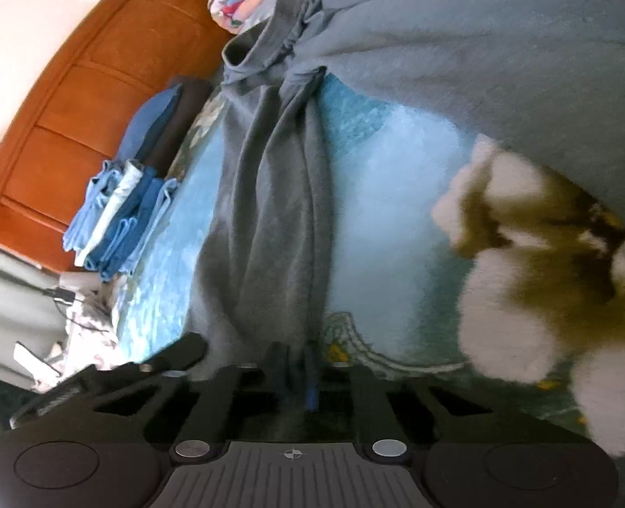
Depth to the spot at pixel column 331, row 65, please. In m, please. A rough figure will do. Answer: 0.28 meters
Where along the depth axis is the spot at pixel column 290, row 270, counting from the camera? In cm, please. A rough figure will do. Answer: 19 centimeters
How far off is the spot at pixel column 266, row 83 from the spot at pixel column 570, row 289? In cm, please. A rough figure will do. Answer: 45 centimeters
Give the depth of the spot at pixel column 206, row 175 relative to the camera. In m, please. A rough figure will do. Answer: 0.52 meters
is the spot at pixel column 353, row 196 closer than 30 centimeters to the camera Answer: Yes
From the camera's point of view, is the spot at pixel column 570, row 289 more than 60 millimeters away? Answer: Yes
